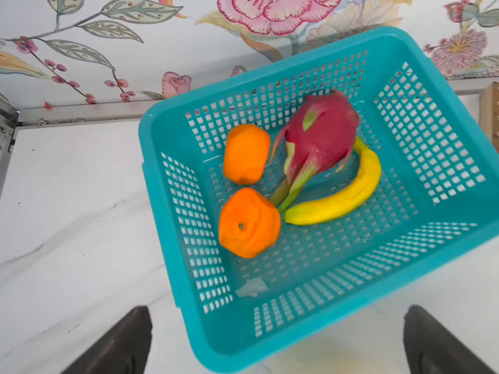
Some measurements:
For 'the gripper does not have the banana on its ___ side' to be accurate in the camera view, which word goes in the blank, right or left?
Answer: left
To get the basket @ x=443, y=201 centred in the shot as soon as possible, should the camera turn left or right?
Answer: right
